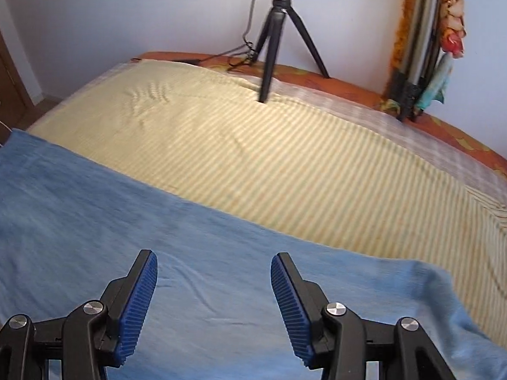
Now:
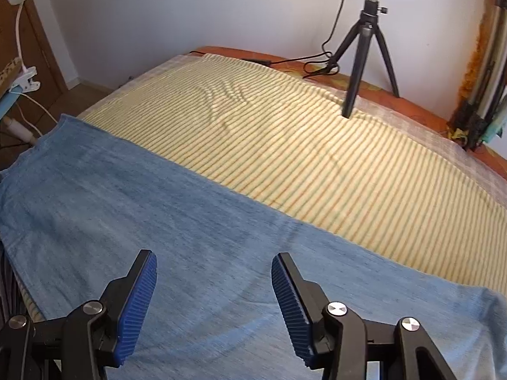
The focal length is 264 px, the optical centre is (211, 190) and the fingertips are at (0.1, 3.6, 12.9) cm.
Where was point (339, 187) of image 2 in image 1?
[239, 169]
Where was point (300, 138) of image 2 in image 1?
[208, 127]
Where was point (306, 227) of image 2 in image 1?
[195, 207]
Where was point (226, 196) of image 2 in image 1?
[127, 184]
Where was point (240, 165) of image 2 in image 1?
[147, 157]
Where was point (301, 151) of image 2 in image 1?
[206, 138]
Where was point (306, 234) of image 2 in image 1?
[193, 213]
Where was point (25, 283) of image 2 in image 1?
out of view
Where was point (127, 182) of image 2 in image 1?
[53, 181]
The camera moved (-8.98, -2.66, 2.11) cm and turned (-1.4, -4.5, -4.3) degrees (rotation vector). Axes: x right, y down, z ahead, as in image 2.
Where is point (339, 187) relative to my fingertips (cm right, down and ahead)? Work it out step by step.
Match in image 1: (239, 169)
Lens distortion: too large to triangulate
Depth by eye ≈ 27.7 cm
Right of the camera ≈ 14.6 cm
Down from the camera ≈ -0.3 cm
From the fingertips = (right, down, depth) − fingertips = (14.6, -0.3, 27.7) − (0.1, 3.6, 12.9) = (14.5, -3.9, 14.8) cm
Between the fingers? no
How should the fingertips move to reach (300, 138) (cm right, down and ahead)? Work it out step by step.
Match in image 1: (208, 127)
Lens distortion: too large to triangulate
Depth by eye ≈ 33.7 cm
Right of the camera ≈ 12.0 cm
Down from the camera ≈ -7.0 cm
From the fingertips = (right, down, depth) − fingertips = (12.0, -7.0, 33.7) − (0.1, 3.6, 12.9) = (11.9, -10.6, 20.8) cm
Between the fingers? no
